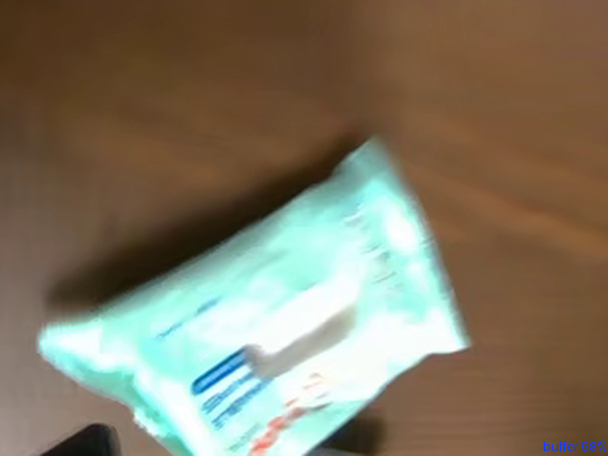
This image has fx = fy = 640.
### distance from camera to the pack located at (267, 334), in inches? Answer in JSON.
{"result_in": 7.6}

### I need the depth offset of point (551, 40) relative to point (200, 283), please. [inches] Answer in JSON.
{"result_in": 3.4}

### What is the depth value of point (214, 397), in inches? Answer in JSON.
{"result_in": 7.2}

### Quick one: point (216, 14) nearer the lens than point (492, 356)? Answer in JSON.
{"result": true}

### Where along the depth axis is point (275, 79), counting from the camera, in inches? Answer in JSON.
{"result_in": 8.6}

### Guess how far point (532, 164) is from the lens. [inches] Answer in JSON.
{"result_in": 11.0}

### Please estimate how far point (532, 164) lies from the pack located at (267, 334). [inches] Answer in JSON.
{"result_in": 6.0}

